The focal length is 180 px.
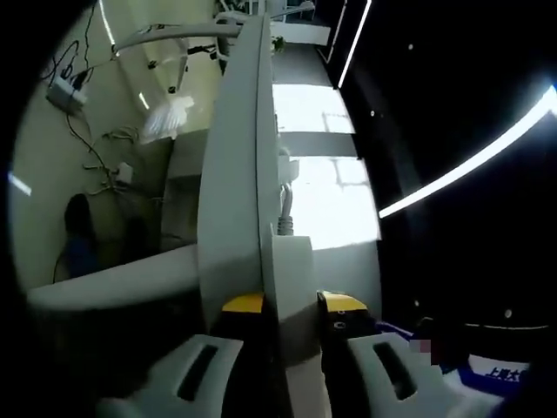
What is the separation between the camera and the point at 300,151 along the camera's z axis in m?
3.16

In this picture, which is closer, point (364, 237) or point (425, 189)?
point (425, 189)

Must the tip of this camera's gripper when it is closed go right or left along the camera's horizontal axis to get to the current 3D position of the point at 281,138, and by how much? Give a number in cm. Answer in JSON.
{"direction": "left", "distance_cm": 17.2}

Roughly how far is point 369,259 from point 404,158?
1763 mm

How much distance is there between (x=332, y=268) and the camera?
272.7 cm

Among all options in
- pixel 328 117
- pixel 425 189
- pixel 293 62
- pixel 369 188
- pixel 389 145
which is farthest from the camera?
pixel 293 62

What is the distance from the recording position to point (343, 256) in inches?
110.03

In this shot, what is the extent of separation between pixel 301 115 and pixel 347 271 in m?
3.17

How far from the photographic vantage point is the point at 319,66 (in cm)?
419.0

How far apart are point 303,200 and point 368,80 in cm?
292.2

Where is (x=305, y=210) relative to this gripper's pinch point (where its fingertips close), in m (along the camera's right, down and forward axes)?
(0.228, -0.034, 2.793)

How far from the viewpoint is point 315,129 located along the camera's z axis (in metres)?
3.44

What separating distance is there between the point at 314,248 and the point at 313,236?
7.55 inches

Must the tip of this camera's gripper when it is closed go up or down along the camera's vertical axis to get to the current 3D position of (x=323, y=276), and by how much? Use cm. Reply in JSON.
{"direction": "down", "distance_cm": 99.7}

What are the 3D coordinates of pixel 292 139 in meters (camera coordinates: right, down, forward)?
(0.035, -1.285, 3.214)

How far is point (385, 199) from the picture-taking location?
301.1 centimetres

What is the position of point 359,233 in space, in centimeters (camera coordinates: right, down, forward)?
(116.1, 41.4, 290.7)

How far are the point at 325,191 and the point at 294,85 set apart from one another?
9.547 feet

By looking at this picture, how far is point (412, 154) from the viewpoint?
2.23m

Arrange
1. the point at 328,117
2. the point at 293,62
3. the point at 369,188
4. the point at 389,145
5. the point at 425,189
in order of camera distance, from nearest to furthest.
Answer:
the point at 425,189
the point at 389,145
the point at 369,188
the point at 328,117
the point at 293,62

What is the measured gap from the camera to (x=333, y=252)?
279.0cm

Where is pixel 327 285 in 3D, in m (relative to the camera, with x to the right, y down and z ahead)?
(0.577, 1.193, 2.657)

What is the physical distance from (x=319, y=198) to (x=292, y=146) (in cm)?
105.7

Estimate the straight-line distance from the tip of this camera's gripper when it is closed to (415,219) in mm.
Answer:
2937

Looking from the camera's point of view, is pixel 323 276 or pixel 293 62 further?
pixel 293 62

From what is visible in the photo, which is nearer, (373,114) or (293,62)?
(373,114)

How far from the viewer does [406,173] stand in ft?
8.02
